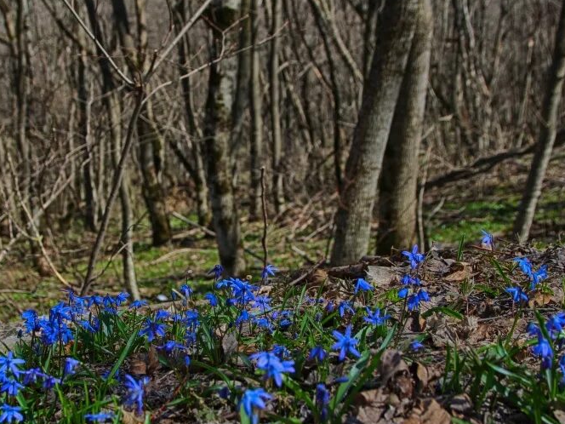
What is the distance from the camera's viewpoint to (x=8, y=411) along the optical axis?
87.0 inches

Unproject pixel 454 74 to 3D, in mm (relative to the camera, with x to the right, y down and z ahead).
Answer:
(3780, -3028, 16808)

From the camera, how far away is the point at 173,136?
1469 cm

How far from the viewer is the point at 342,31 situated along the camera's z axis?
18.7 metres

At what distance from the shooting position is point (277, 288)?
3838mm

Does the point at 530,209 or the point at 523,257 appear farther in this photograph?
the point at 530,209

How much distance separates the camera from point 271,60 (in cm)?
1301

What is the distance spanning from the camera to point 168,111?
1503 cm

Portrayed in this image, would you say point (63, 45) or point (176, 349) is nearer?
point (176, 349)

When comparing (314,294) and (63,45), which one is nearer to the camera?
(314,294)

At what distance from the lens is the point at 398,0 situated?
617cm

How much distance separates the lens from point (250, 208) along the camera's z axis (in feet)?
48.6

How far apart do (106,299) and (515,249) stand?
2.22 metres

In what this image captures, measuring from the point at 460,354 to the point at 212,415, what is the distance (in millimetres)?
932

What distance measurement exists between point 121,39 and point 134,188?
316 inches

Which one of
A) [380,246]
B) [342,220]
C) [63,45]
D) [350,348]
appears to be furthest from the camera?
[63,45]

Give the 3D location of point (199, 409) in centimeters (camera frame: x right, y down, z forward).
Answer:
(-29, 69, 254)

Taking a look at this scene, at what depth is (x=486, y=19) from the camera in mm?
21137

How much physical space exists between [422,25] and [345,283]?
11.6 ft

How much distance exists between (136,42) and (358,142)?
18.8 ft

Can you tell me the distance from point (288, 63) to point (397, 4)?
838 centimetres

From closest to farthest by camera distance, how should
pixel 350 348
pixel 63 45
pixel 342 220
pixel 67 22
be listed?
pixel 350 348
pixel 342 220
pixel 63 45
pixel 67 22

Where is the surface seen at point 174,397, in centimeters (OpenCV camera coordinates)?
(-38, 66, 257)
